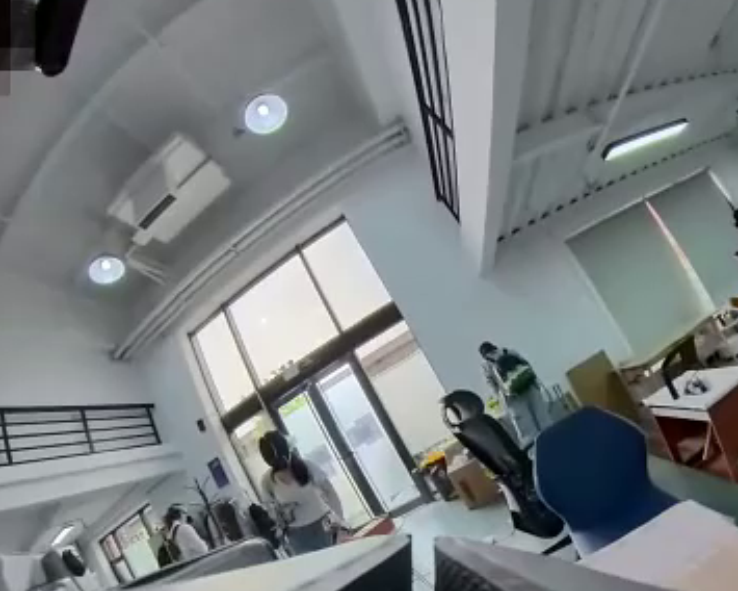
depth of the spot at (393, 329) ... 429 centimeters
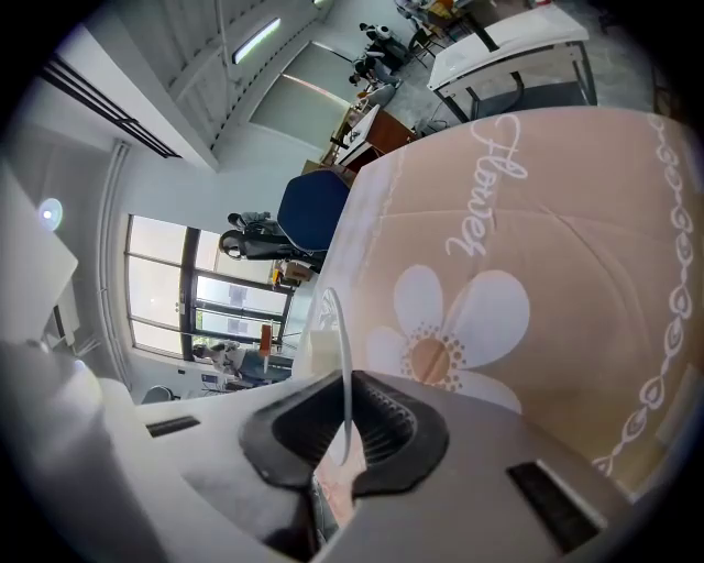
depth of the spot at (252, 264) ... 333 centimeters
